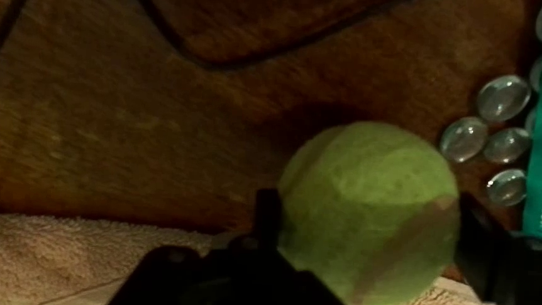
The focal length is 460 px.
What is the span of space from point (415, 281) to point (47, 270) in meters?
0.14

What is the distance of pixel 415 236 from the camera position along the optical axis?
0.449 ft

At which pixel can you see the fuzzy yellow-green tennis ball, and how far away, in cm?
(370, 234), 13.5 cm

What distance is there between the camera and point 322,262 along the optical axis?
0.458 feet

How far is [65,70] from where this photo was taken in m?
0.16

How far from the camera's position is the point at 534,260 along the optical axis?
0.375 feet

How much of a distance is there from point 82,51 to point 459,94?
13.8cm

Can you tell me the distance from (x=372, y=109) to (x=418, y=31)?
3.3cm

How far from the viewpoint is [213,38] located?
158mm

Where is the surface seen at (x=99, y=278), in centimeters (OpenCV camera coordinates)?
(-7.0, 5.2, 18.9)

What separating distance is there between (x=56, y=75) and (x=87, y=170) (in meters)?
0.04

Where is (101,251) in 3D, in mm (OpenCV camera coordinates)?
(-70, 41, 191)

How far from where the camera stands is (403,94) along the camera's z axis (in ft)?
0.58

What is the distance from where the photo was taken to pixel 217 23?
15.5cm

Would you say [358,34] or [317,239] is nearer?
[317,239]

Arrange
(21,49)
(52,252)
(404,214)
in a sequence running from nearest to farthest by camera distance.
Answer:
(404,214) → (21,49) → (52,252)

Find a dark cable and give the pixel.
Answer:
(219, 65)

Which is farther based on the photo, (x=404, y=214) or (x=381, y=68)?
(x=381, y=68)

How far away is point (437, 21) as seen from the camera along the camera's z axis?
6.30 inches
